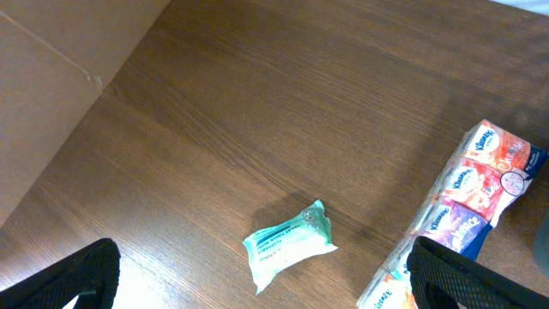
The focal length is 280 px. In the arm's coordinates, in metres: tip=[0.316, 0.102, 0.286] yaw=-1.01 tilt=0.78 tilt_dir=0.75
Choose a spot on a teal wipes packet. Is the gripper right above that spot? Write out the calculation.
Teal wipes packet: at (280, 245)
Spot straight below the gripper: (311, 246)
Gap right in the image ≈ -0.037 m
Gap up in the image ≈ 0.001 m
Image right, in the arm's axes = (cos(yaw), sin(yaw)) = (cos(-1.01), sin(-1.01)) = (0.532, -0.847)
Image up, in the arm's axes = (-sin(yaw), cos(yaw)) = (0.847, 0.532)
Move = gap right × image right + gap up × image up = -0.037 × (0.532, -0.847) + 0.001 × (0.847, 0.532) = (-0.019, 0.032) m
Target = tip + move = (0.316, 0.102) + (-0.019, 0.032) = (0.297, 0.134) m
Length of the move = √((-0.019)² + 0.032²) = 0.037 m
Lined up (within 0.02 m)? 0.037 ≥ 0.02, so no
